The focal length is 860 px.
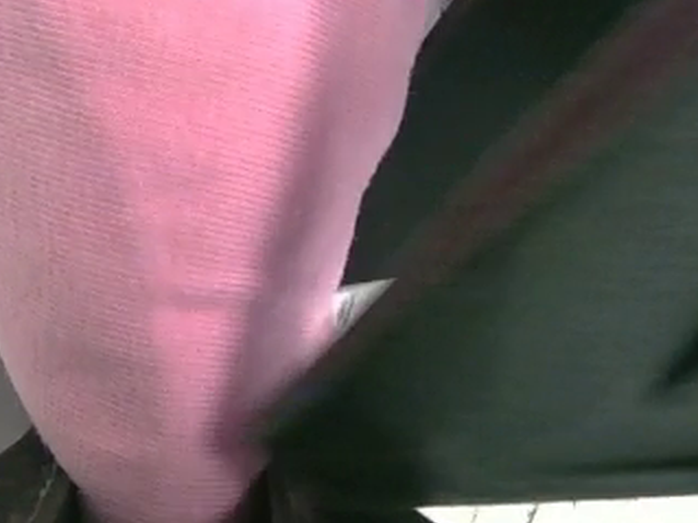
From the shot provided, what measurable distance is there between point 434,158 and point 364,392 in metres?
0.07

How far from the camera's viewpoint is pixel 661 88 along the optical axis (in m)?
0.07

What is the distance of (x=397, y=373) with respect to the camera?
0.08 meters

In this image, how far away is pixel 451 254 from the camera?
0.246 feet

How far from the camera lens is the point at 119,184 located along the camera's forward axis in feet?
0.27

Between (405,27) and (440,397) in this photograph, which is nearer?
(440,397)

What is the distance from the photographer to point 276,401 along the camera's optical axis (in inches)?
3.62

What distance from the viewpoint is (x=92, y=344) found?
0.09 metres

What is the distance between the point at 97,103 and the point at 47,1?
0.01 meters

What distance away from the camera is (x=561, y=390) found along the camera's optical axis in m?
0.08

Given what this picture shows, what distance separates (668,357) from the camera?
0.258 feet

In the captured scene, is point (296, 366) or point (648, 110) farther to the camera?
point (296, 366)

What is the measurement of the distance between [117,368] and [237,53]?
0.114ft

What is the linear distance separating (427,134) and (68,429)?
76 mm

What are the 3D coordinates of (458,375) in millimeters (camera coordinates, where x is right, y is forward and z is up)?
(9, 79, -10)

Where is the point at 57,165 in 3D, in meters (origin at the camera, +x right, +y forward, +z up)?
(-0.029, 0.082, 0.010)

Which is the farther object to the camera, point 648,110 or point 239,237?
point 239,237

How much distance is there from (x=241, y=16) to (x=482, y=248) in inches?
1.31

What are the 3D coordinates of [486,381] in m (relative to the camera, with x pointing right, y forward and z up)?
(0.012, 0.079, -0.011)

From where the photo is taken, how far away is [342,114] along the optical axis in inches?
3.71
